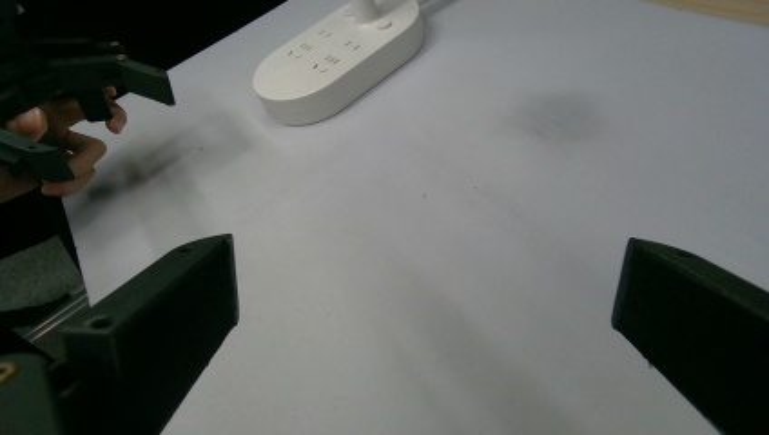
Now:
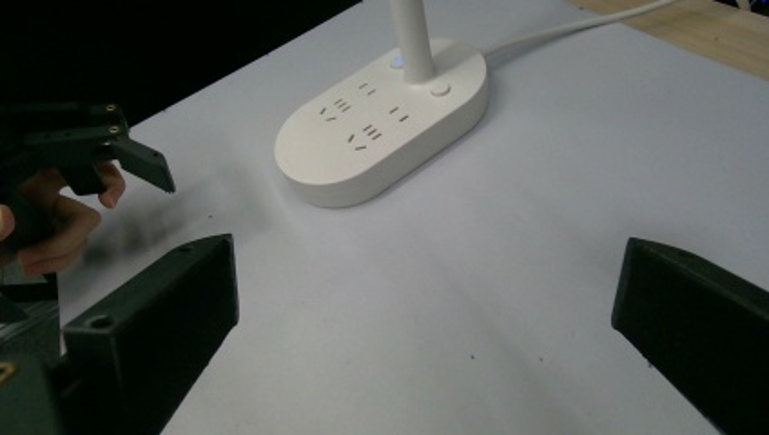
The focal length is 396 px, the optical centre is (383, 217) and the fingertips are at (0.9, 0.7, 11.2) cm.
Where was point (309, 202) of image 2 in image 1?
[284, 122]
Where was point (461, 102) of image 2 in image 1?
[401, 30]
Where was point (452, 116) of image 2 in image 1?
[395, 42]
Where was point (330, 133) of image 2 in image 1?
[298, 65]
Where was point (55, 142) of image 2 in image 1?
[72, 65]
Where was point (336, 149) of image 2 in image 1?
[304, 74]
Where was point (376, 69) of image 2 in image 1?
[332, 19]
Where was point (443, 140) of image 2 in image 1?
[390, 64]
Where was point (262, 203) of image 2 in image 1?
[244, 132]
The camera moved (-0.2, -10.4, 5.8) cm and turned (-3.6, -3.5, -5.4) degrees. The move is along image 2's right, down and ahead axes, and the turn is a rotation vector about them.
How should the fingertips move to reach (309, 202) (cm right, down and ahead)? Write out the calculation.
In image 1: (284, 122)
Lens distortion: small
Without the rotation = (284, 122) rotated by (3.6, 3.5, 5.4) degrees = (318, 89)
Parallax in y = 89 - 202 = -113 px
Pixels from centre = 89 - 217 = -128 px
Depth = (focal length * move down - pixels from centre * move ahead) / parallax = (396 * (-10.4) - (-128) * 5.8) / (-113) = (-4118.4 - (-742.4)) / (-113) = -3376 / (-113) = 29.9 cm
Right of the camera = (x - centre x) * depth / focal length = (309 - 383) * 29.9 / 396 = -5.6 cm
Down from the camera = (y - centre y) * depth / focal length = (202 - 217) * 29.9 / 396 = -1.1 cm
Offset = (right, down, depth) - fingertips = (-5.6, -1.1, 29.9) - (0.9, 0.7, 11.2) = (-6.5, -1.8, 18.7) cm
Would closing now pinch that exact spot? no
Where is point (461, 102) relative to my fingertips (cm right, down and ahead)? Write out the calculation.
In image 1: (401, 30)
Lens distortion: small
Without the rotation = (401, 30) rotated by (3.6, 3.5, 5.4) degrees = (446, 1)
Parallax in y = 1 - 102 = -101 px
Pixels from centre = 1 - 217 = -216 px
Depth = (focal length * move down - pixels from centre * move ahead) / parallax = (396 * (-10.4) - (-216) * 5.8) / (-101) = (-4118.4 - (-1252.8)) / (-101) = -2865.6 / (-101) = 28.4 cm
Right of the camera = (x - centre x) * depth / focal length = (461 - 383) * 28.4 / 396 = 5.6 cm
Down from the camera = (y - centre y) * depth / focal length = (102 - 217) * 28.4 / 396 = -8.2 cm
Offset = (right, down, depth) - fingertips = (5.6, -8.2, 28.4) - (0.9, 0.7, 11.2) = (4.7, -8.9, 17.2) cm
Would closing now pinch that exact spot? no
